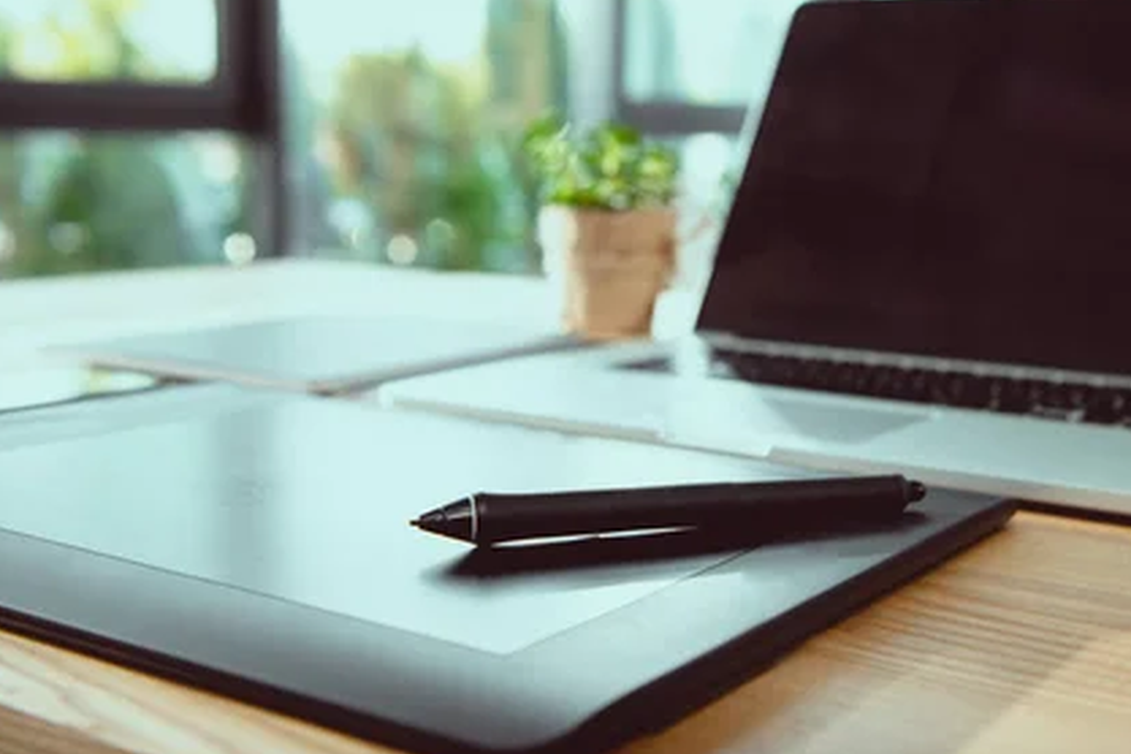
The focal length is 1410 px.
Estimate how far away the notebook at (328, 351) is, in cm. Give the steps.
Edge pixels: (73, 348), (580, 348)
Real size ≈ 36.2 cm
Size in pixels = 580 - 73 = 507 px
Distance = focal length × real size / size in pixels = 1410 × 36.2 / 507 = 100.7 cm
